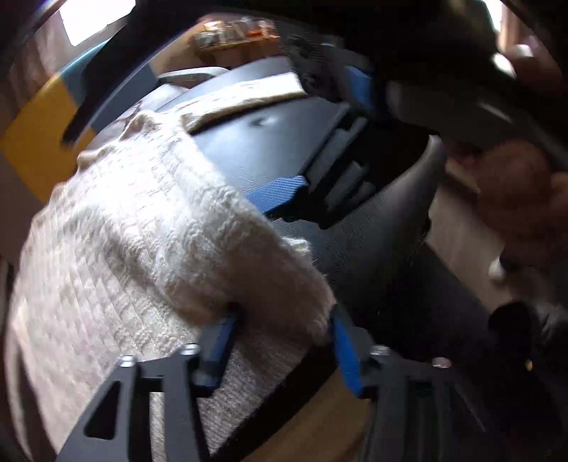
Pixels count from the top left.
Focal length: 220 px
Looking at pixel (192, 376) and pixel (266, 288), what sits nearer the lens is pixel (192, 376).
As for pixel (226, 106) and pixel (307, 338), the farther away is pixel (226, 106).
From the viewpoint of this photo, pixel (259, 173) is 20.6 cm away.
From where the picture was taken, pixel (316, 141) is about 22.3 cm away.
